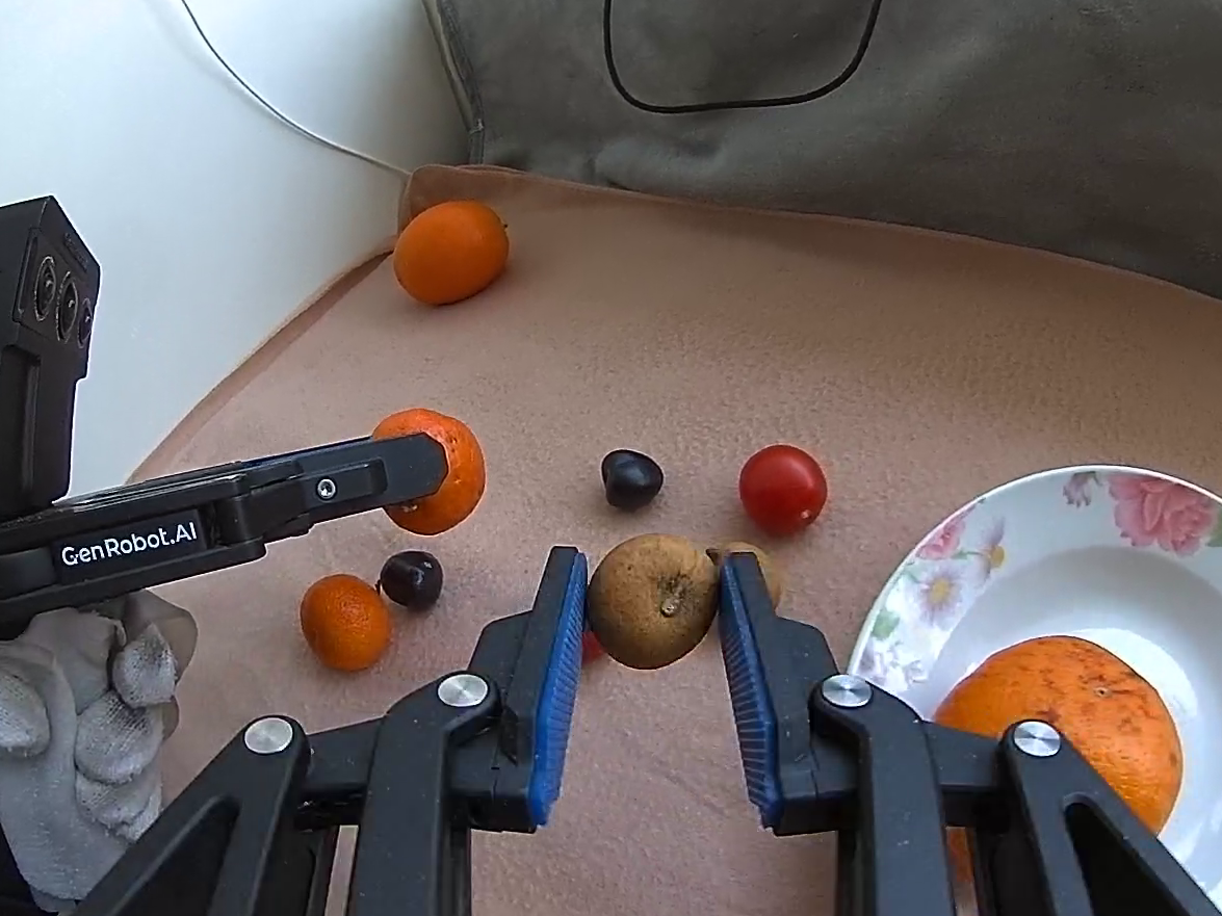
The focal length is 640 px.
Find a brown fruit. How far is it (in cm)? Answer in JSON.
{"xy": [654, 583], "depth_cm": 11.4}
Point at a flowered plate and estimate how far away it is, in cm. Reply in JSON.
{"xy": [1128, 559], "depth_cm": 17.2}
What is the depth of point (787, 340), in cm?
30.8
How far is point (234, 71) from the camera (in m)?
0.32
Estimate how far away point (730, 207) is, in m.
0.39
